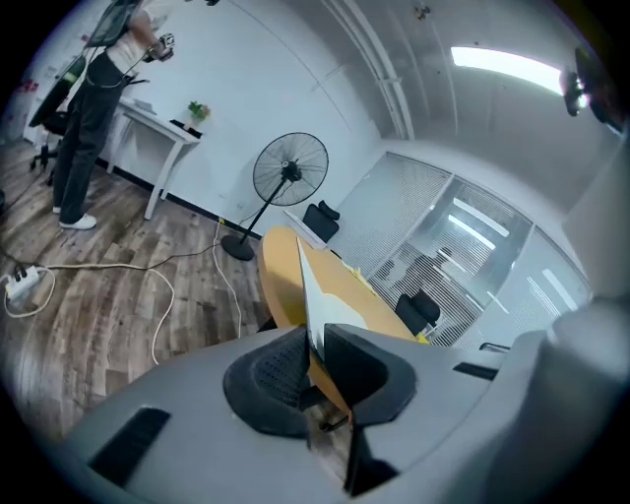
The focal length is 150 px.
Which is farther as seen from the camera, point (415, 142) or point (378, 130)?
point (378, 130)

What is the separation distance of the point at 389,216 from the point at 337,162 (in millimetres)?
1059

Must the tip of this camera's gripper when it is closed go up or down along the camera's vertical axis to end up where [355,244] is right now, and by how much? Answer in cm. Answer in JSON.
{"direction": "up", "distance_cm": 13.6}

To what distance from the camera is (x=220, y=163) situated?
1.304 metres

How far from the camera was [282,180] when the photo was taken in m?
1.347

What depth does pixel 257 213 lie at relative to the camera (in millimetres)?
1849

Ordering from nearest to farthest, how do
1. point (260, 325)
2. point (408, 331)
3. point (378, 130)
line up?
point (408, 331), point (260, 325), point (378, 130)

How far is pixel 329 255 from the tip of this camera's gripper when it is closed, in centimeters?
72.9

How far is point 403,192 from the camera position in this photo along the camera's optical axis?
161.3cm

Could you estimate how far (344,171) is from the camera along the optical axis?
6.581 ft

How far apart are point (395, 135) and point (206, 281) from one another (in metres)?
3.150

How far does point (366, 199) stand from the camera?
6.244 feet

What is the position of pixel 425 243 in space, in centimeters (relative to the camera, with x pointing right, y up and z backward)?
(114.0, 7.9, -133.2)

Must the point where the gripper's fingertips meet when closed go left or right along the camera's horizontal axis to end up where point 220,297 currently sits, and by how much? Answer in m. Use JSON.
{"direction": "left", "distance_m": 0.671}

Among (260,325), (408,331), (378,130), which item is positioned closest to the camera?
(408,331)

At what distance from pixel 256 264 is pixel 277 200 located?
72.8 cm

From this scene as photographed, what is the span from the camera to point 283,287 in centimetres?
25.1

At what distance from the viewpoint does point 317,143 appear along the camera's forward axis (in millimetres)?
1189

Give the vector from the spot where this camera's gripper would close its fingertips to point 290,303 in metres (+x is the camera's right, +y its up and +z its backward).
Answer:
(-0.047, -0.030, -0.115)

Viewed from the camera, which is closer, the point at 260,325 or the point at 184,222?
the point at 260,325

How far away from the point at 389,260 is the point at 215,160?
7.103 feet

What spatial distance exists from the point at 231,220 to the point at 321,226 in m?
1.159

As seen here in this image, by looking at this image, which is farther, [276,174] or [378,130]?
[378,130]

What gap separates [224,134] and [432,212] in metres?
2.354

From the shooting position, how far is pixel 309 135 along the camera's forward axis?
3.818ft

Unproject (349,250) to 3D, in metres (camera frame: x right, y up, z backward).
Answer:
(0.428, 0.009, -1.821)

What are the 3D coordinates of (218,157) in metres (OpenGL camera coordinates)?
(-1.032, 0.999, -1.246)
